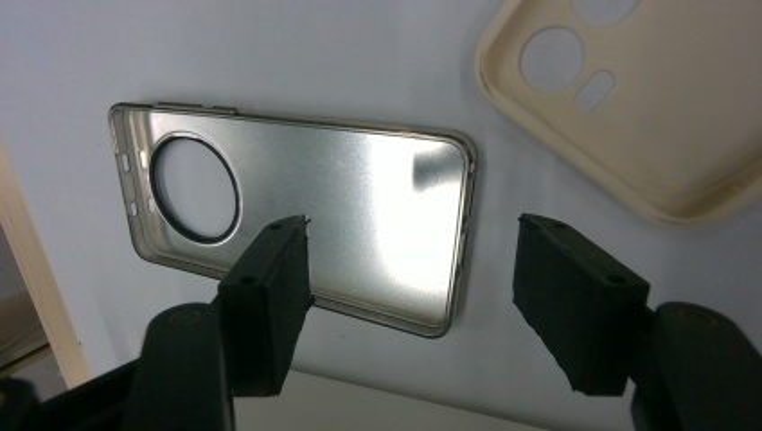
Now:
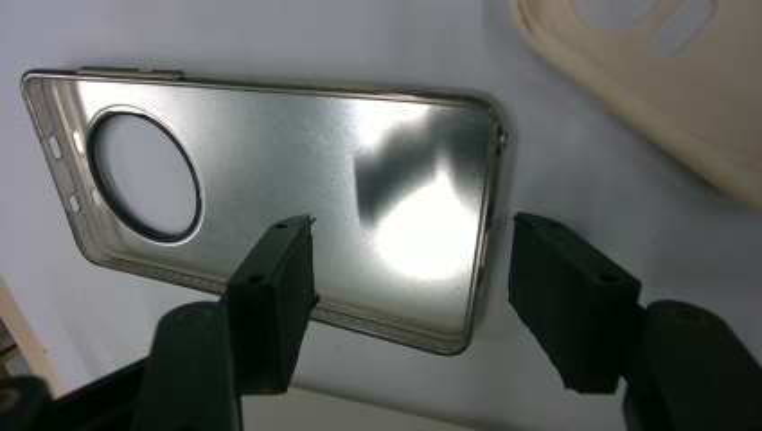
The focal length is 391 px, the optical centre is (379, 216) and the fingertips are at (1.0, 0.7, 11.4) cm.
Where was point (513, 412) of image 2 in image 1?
[488, 392]
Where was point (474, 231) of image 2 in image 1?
[452, 235]
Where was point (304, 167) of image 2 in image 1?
[325, 184]
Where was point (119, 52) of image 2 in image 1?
[185, 92]
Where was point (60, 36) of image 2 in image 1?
[142, 78]
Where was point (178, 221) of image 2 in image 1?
[218, 226]
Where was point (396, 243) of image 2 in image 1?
[393, 245]
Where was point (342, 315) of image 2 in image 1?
[348, 306]
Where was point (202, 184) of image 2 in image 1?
[241, 195]
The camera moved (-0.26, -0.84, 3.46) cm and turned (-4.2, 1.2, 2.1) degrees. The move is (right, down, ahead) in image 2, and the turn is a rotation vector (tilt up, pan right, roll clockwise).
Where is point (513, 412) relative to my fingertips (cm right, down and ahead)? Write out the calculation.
Match in image 1: (488, 392)
Lens distortion: small
Corrected for the turn = (488, 392) rotated by (4.2, -1.2, -2.1) degrees = (482, 354)
Disparity in y = 354 − 412 = -58 px
Pixels from centre = 354 − 216 = 138 px
Depth = (focal length × move down − pixels from centre × move ahead) ÷ disparity = (391 × (-0.84) − 138 × 3.46) ÷ (-58) = (-328.44 − 477.48) ÷ (-58) = -805.92 ÷ (-58) = 13.9 cm
Right of the camera = (x − centre x) × depth ÷ focal length = (513 − 379) × 13.9 ÷ 391 = 4.8 cm
Down from the camera = (y − centre y) × depth ÷ focal length = (412 − 216) × 13.9 ÷ 391 = 7.0 cm
Offset = (right, down, depth) − fingertips = (4.8, 7.0, 13.9) − (1.0, 0.7, 11.4) = (3.8, 6.3, 2.5) cm
Would the fingertips close on that exact spot? no
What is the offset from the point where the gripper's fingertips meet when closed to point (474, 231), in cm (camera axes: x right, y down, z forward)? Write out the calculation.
Match in image 1: (452, 235)
Lens distortion: small
Corrected for the turn = (452, 235) rotated by (4.2, -1.2, -2.1) degrees = (444, 204)
Disparity in x = 444 − 474 = -30 px
Pixels from centre = 444 − 379 = 65 px
Depth = (focal length × move right − pixels from centre × move ahead) ÷ disparity = (391 × (-0.26) − 65 × 3.46) ÷ (-30) = (-101.66 − 224.9) ÷ (-30) = -326.56 ÷ (-30) = 10.9 cm
Right of the camera = (x − centre x) × depth ÷ focal length = (474 − 379) × 10.9 ÷ 391 = 2.6 cm
Down from the camera = (y − centre y) × depth ÷ focal length = (231 − 216) × 10.9 ÷ 391 = 0.4 cm
Offset = (right, down, depth) − fingertips = (2.6, 0.4, 10.9) − (1.0, 0.7, 11.4) = (1.6, -0.3, -0.5) cm
Would the fingertips close on that exact spot? yes
